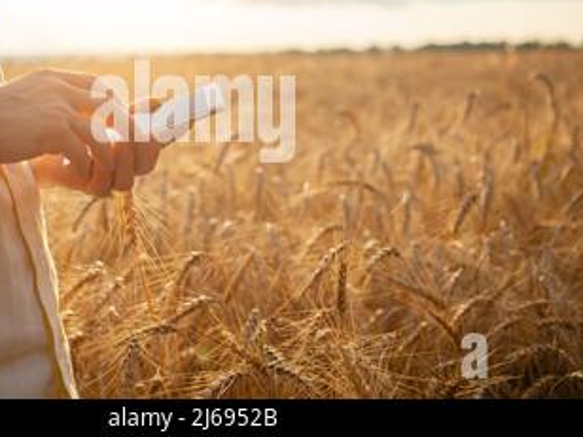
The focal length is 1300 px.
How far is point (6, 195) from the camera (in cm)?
106.3
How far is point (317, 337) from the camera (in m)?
1.498
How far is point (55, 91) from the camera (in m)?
1.042
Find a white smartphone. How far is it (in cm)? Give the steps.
Location: (182, 112)
Edge pixels: (142, 131), (222, 93)
Apparent span = √((222 - 142)² + (131 - 93)²) = 89 px
Actual span ≈ 7.5 cm
Depth = focal length × actual span / apparent span = 1300 × 7.5 / 89 = 109.6 cm
